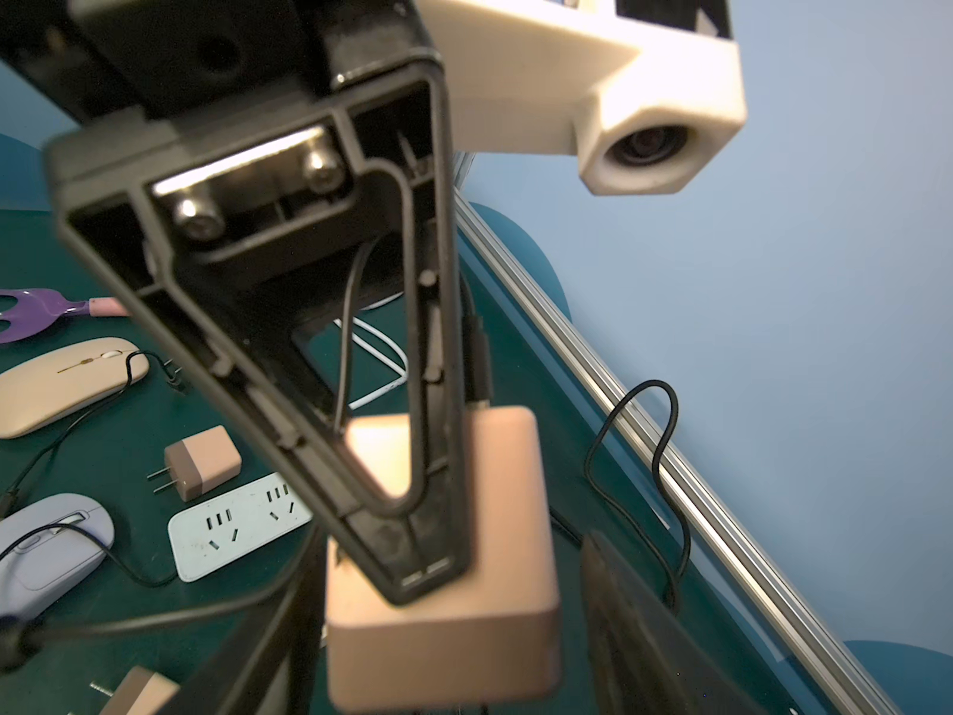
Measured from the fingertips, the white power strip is 280 mm away.
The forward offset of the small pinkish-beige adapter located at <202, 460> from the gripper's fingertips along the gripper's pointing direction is 194 mm.
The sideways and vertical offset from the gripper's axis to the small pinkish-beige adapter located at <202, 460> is 212 mm left and 149 mm down.
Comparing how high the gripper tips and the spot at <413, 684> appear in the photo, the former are higher.
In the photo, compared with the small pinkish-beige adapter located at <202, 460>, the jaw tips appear lower.
